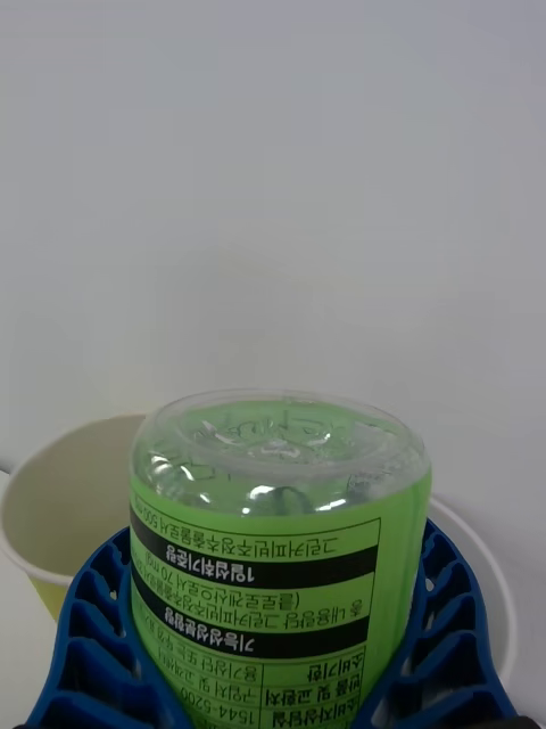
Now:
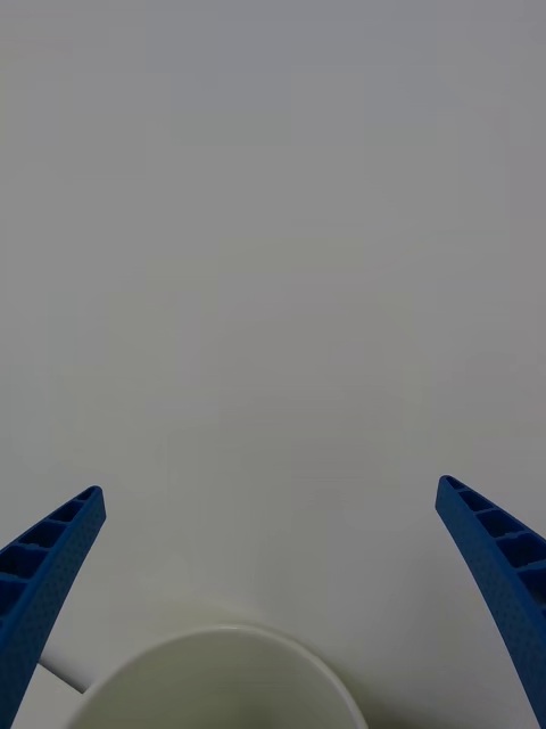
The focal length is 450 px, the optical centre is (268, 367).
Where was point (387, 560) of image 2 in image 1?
[258, 353]
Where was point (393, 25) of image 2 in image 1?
out of view
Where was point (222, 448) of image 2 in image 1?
[143, 278]
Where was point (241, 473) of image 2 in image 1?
[158, 297]
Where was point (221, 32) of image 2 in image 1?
out of view
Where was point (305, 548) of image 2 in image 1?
[205, 351]
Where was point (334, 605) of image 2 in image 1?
[227, 393]
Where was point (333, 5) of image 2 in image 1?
out of view
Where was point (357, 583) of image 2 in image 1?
[240, 373]
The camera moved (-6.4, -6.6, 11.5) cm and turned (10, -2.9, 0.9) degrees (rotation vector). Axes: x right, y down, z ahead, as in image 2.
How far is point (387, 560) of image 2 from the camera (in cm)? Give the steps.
In image 1: (258, 353)
Lens distortion: small
Without the rotation = (258, 353) rotated by (-10, 2.9, -0.9) degrees = (281, 432)
Disparity in y = 432 - 560 = -128 px
Pixels from centre = 432 - 367 = 65 px
Depth = (focal length × move down - pixels from centre × move ahead) / disparity = (450 × (-6.6) - 65 × 11.5) / (-128) = (-2970 - 747.5) / (-128) = -3717.5 / (-128) = 29.0 cm
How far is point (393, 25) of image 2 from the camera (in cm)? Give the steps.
In image 1: out of view, so can't triangulate
Estimated depth ≈ 24.5 cm
